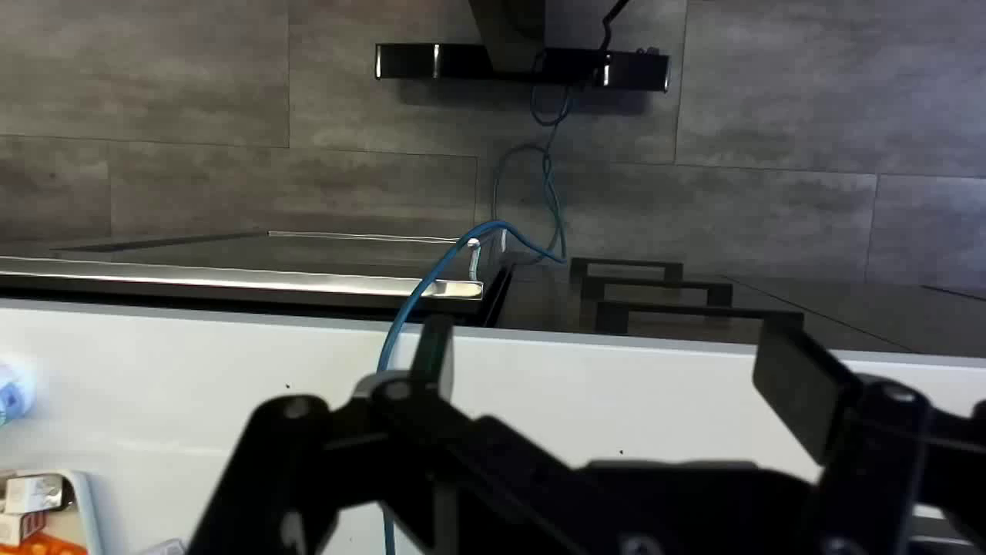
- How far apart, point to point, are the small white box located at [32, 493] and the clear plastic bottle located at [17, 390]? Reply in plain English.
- Looks like 9.5 centimeters.
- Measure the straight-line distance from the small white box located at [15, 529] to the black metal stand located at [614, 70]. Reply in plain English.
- approx 117.9 centimeters
